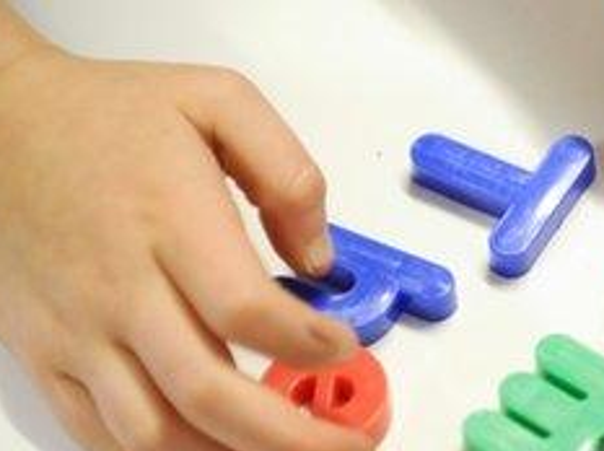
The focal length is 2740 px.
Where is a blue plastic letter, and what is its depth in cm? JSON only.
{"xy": [509, 193], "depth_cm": 60.1}
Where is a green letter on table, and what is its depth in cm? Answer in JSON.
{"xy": [556, 421], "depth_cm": 56.0}
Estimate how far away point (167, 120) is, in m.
0.56
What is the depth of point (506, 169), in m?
0.61
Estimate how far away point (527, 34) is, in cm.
63.8
